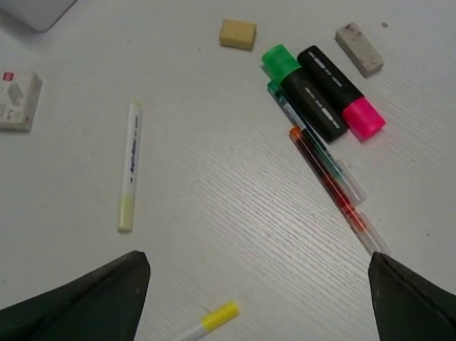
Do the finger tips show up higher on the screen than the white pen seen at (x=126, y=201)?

No.

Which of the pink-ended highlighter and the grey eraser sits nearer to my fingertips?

The pink-ended highlighter.

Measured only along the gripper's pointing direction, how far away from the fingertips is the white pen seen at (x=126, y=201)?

6.0 in.

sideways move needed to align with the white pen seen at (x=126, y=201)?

Left: 4.9 in.

